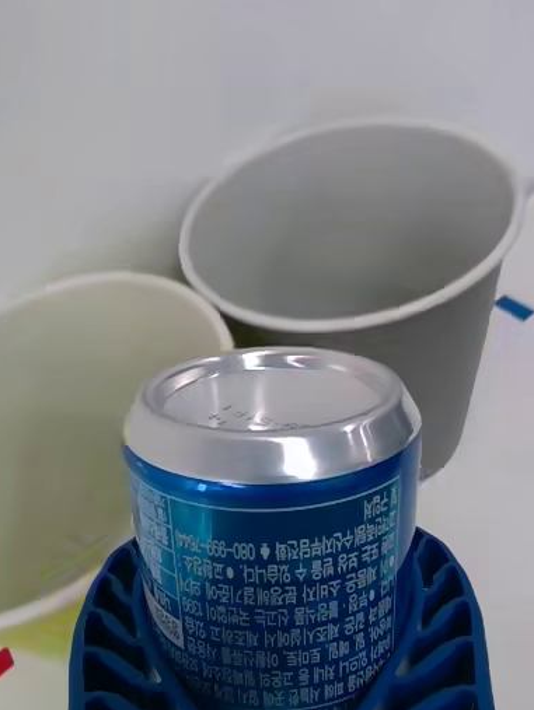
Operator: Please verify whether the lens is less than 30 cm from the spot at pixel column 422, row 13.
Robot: No
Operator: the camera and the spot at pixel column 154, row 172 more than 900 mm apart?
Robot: No
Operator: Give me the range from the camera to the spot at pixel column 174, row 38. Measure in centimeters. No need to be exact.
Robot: About 33 cm
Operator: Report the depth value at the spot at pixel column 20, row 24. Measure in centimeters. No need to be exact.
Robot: About 28 cm
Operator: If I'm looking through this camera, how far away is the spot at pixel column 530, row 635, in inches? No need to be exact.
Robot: About 14 in
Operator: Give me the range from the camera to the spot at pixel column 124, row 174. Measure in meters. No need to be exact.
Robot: About 0.35 m
